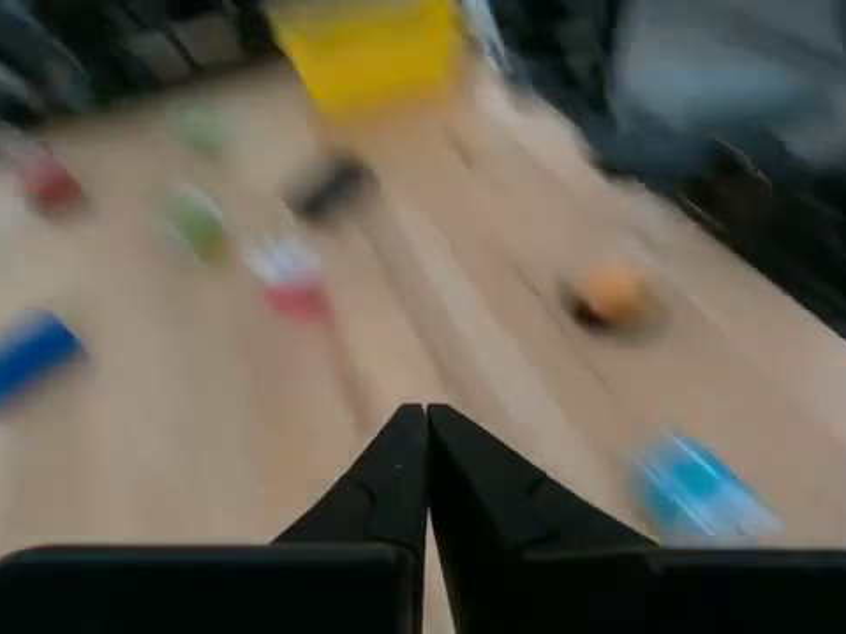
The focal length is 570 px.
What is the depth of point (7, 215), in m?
0.499
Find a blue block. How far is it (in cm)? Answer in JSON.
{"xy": [13, 361], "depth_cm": 33.4}
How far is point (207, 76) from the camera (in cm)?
60.9
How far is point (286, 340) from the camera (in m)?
0.333
